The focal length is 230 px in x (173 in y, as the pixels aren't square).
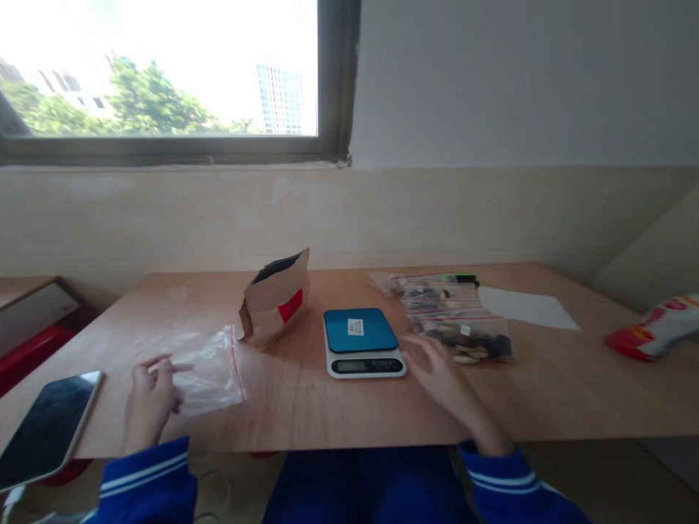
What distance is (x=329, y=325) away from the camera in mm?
468

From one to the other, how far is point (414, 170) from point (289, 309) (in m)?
0.508

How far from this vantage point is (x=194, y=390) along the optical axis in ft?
0.982

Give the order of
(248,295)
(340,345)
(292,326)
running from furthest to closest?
(292,326) → (340,345) → (248,295)

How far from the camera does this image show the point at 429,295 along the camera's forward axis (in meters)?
0.568

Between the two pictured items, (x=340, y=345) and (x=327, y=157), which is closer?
(x=340, y=345)

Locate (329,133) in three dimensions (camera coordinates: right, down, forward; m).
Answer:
(-0.043, -0.361, 0.495)

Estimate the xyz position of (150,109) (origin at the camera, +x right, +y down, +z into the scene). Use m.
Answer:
(-3.084, -3.150, 3.266)

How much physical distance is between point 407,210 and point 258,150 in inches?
15.97

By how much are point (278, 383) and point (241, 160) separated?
2.048 ft

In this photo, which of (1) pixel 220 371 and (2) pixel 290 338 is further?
(2) pixel 290 338

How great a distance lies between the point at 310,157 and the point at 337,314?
1.539 ft

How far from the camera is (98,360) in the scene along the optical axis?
365 mm

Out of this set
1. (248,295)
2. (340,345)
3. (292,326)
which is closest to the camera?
(248,295)

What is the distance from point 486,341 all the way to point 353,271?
35.0 centimetres

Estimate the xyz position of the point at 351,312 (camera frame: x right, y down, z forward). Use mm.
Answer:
(3, 147, 511)

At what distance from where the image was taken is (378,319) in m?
0.496

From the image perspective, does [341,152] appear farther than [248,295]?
Yes

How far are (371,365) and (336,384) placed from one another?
7.1 centimetres

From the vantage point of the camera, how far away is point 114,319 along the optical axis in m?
0.457

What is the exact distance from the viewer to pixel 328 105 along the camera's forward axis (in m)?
0.462

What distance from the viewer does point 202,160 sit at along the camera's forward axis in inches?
18.63

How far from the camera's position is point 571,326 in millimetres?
554
